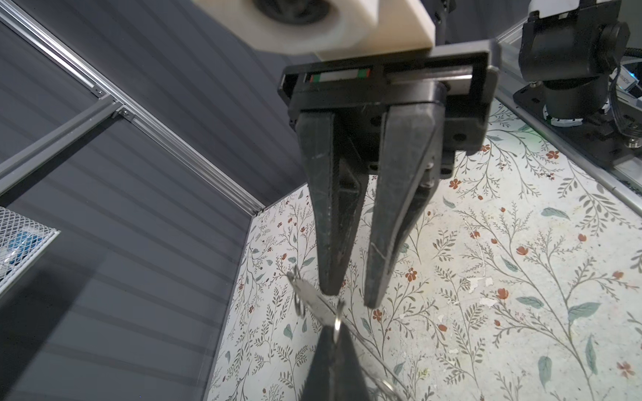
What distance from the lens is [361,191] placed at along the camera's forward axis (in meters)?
0.154

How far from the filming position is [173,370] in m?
0.518

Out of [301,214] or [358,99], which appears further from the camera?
[301,214]

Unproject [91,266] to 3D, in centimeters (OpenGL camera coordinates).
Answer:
(-42.3, -11.5, -48.4)

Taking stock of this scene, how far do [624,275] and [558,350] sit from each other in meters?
0.095

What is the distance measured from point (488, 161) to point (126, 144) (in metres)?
0.793

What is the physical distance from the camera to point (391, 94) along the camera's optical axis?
100 mm

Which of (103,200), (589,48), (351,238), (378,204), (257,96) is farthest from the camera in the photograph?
(257,96)

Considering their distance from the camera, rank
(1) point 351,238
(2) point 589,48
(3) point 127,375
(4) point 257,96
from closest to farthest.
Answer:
(1) point 351,238 → (2) point 589,48 → (3) point 127,375 → (4) point 257,96

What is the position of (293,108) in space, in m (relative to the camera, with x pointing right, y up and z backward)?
(-0.013, 0.042, -0.122)

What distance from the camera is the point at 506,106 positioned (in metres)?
0.430

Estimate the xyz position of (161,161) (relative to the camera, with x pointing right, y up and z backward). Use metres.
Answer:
(-0.431, 0.101, -0.697)

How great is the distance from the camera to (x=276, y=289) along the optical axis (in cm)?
55.2

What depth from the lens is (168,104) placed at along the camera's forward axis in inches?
26.32

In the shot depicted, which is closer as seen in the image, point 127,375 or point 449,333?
point 449,333

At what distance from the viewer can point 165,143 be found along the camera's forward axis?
0.715 m

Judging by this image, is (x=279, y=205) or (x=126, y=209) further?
(x=279, y=205)

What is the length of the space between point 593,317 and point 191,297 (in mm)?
692

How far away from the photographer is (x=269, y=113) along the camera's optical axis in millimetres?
678

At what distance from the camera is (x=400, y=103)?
9.8 centimetres

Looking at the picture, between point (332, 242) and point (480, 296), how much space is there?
0.276 metres

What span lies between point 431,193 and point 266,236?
0.625 meters

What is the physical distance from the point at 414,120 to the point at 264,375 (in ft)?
1.600
